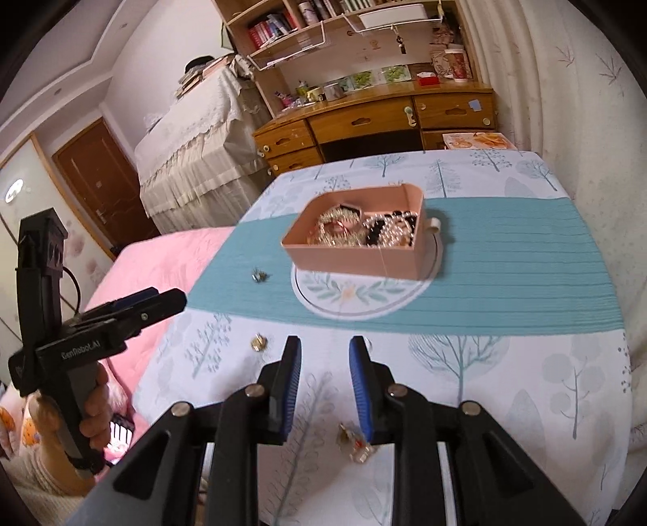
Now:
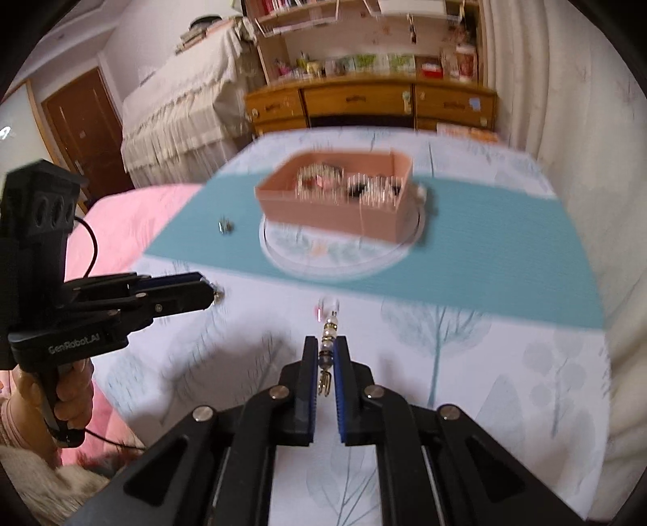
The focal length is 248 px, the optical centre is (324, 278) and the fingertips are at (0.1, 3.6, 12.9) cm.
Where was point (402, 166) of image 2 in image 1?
[415, 199]
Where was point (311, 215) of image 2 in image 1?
[336, 259]
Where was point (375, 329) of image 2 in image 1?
[404, 361]
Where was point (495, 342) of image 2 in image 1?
[514, 359]
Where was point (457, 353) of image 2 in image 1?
[480, 375]
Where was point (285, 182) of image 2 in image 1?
[308, 230]
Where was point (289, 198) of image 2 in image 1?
[314, 245]
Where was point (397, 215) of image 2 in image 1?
[415, 250]
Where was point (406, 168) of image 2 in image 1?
[418, 200]
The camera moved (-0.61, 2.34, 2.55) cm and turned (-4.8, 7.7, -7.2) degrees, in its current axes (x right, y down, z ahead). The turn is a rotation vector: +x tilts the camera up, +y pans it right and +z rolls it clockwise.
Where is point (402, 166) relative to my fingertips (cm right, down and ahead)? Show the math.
Same point in image 1: (415, 199)
Lens distortion: too large to triangulate
Depth by eye: about 28.6 cm
Right of the camera: about 10.1 cm
Down from the camera: about -14.4 cm
Offset = (right, down, depth) - fingertips = (10.1, -14.4, 28.6) - (0.1, 3.6, 12.9) = (10.0, -18.0, 15.7) cm
Between the fingers? no
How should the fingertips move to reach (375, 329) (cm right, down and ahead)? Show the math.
Same point in image 1: (404, 361)
Lens distortion: too large to triangulate
Depth by eye: about 19.6 cm
Right of the camera = (x - centre x) * depth / focal length = (375 - 324) * 19.6 / 248 = 4.0 cm
Down from the camera = (y - centre y) * depth / focal length = (329 - 278) * 19.6 / 248 = 4.0 cm
Offset = (right, down, depth) - fingertips = (4.0, 4.0, 19.6) - (0.1, 3.6, 12.9) = (3.9, 0.4, 6.7) cm
Between the fingers? no
